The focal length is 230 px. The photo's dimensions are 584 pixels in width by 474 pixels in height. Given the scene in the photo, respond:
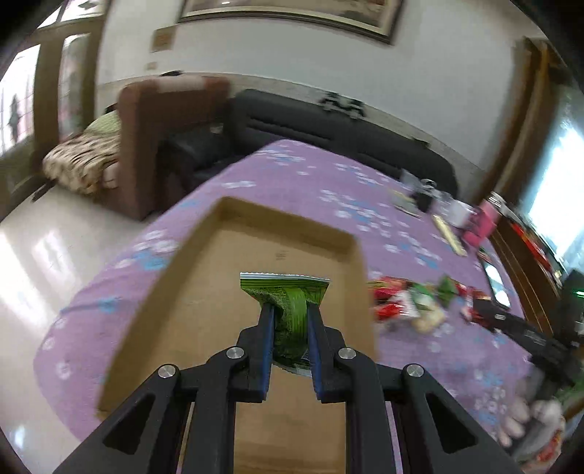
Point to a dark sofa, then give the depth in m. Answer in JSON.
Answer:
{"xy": [328, 127], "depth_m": 1.352}

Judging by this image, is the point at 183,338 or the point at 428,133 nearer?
the point at 183,338

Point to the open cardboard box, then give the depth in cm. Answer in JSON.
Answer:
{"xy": [153, 310], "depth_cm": 17.1}

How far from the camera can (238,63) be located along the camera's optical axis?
134.5 centimetres

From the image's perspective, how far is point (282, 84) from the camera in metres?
1.42

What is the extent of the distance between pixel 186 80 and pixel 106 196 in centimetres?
96.3

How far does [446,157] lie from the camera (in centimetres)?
141.1

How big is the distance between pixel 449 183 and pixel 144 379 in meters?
1.94

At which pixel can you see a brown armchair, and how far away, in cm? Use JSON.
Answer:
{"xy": [146, 138], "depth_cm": 95.9}

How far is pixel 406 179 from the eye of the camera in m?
1.18

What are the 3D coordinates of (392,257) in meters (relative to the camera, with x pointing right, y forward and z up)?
(0.186, 0.369, -0.011)

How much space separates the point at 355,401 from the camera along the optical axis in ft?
0.17

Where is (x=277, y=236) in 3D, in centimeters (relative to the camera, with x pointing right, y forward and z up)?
(-1.6, 32.5, 2.2)

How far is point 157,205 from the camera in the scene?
1.35 metres

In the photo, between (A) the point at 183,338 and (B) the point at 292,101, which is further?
(B) the point at 292,101

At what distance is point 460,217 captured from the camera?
54.0 centimetres

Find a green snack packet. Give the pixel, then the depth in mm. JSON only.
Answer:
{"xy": [288, 310], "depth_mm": 112}

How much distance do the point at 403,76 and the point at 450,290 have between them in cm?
173.7

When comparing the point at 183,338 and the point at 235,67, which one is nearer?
the point at 183,338

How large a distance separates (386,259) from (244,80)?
6.150ft

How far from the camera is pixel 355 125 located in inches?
52.50
